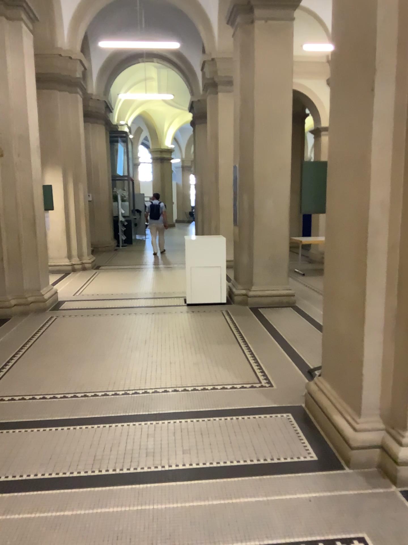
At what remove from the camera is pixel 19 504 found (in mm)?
2279

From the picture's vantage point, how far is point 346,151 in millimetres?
2750

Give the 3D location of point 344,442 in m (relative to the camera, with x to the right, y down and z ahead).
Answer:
(0.83, 1.03, 2.64)

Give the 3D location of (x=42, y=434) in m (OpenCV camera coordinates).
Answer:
(-1.06, 1.11, 2.98)

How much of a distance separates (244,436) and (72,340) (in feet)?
8.54

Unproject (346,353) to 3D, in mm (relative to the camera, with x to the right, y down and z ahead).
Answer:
(904, 547, 2834)

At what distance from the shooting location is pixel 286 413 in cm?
324

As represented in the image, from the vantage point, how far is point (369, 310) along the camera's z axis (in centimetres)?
249

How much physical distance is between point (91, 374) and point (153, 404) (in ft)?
2.77

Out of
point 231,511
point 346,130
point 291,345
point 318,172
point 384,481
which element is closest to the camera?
point 231,511

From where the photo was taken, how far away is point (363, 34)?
2553 mm

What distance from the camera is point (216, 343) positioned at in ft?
15.7

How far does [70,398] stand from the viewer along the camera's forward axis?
11.5 ft

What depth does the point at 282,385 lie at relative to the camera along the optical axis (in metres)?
3.71

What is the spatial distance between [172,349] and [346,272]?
2.33 metres

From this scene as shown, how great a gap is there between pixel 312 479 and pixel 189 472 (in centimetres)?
68

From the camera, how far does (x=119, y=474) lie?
2514 mm

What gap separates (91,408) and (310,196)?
231 centimetres

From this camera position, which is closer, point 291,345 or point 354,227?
point 354,227

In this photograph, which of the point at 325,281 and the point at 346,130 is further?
the point at 325,281

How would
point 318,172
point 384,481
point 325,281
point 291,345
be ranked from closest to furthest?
point 384,481 < point 325,281 < point 318,172 < point 291,345

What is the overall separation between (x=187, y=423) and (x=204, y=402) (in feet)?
1.13
